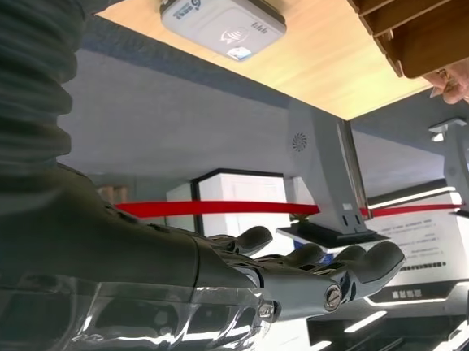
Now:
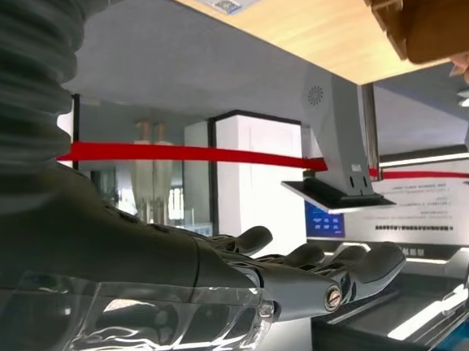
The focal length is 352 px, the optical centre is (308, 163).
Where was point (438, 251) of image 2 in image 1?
[435, 289]
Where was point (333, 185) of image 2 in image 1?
[327, 226]
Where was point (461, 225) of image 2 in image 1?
[453, 259]
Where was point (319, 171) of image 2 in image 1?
[311, 214]
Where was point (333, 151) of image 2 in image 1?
[323, 193]
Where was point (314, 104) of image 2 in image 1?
[299, 150]
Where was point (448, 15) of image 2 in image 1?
[431, 37]
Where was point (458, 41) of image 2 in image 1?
[444, 56]
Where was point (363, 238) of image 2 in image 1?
hidden
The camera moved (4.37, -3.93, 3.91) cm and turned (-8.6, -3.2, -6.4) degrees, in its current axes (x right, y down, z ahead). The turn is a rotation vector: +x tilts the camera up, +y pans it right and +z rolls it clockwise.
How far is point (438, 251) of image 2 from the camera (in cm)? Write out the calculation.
In image 1: (435, 289)
Lens distortion: small
Corrected for the turn = (435, 289) rotated by (8.6, 3.2, 6.4) degrees = (440, 248)
Parallax in y = 248 - 251 = -3 px, too small to triangulate
Depth ≈ 781.0 cm
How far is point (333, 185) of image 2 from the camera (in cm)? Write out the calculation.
In image 1: (327, 226)
Lens distortion: small
Corrected for the turn = (327, 226) rotated by (8.6, 3.2, 6.4) degrees = (342, 176)
Parallax in x = 342 - 333 = 9 px, too small to triangulate
Depth ≈ 154.0 cm
